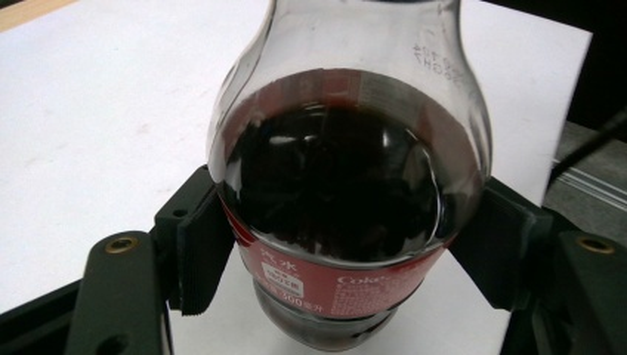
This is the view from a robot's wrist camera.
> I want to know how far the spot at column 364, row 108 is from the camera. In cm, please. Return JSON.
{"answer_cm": 6.5}
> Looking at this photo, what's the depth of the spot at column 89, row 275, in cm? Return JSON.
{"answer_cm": 6.1}
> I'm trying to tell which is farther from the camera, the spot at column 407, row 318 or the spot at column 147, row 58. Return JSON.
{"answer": "spot at column 147, row 58"}
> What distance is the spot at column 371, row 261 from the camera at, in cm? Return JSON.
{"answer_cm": 6.8}
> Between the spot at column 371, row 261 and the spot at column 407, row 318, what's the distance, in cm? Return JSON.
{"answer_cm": 13.3}
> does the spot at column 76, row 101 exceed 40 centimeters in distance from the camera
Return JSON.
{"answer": false}
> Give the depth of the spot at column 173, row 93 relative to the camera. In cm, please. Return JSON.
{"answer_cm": 27.7}
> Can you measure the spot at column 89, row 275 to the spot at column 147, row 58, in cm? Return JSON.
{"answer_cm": 30.2}
